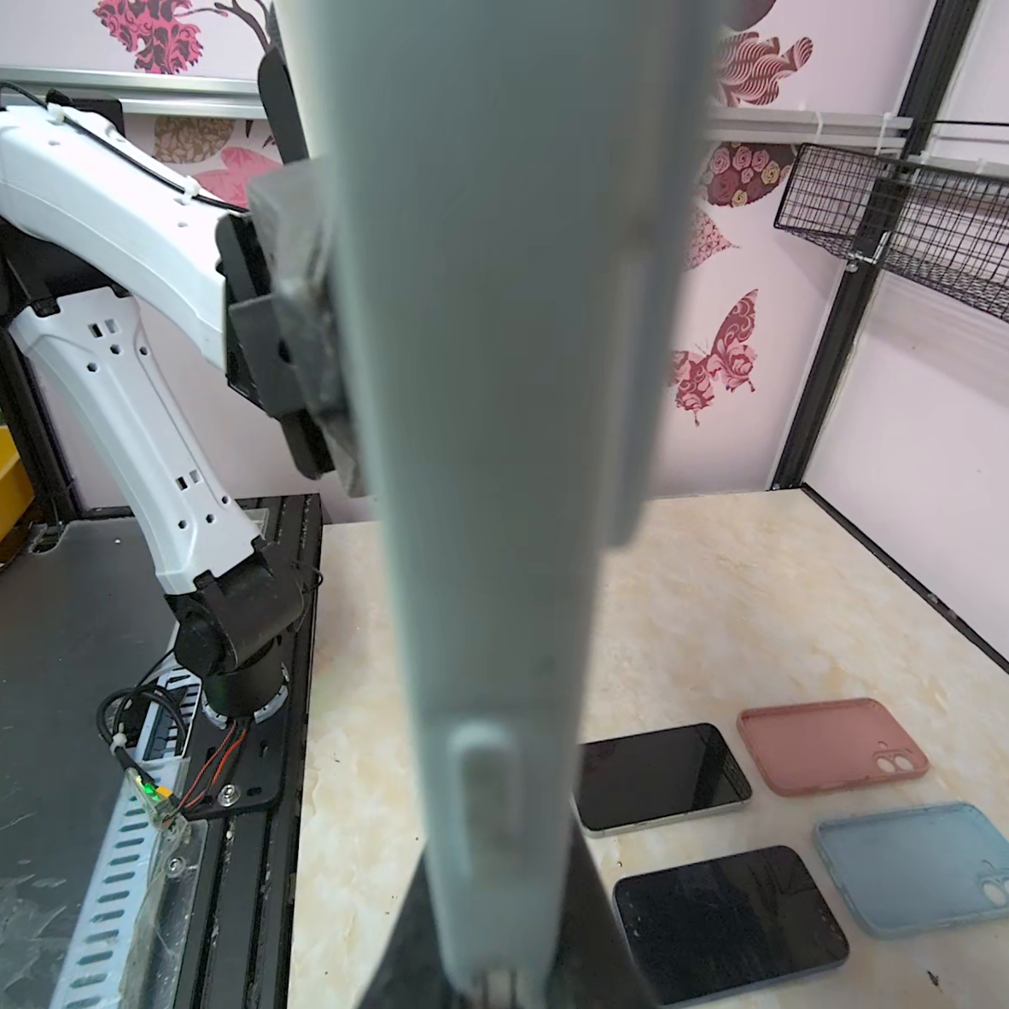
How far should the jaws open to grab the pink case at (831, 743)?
8.0 cm
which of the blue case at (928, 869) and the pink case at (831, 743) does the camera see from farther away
the pink case
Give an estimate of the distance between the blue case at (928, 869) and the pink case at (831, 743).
10.2 cm
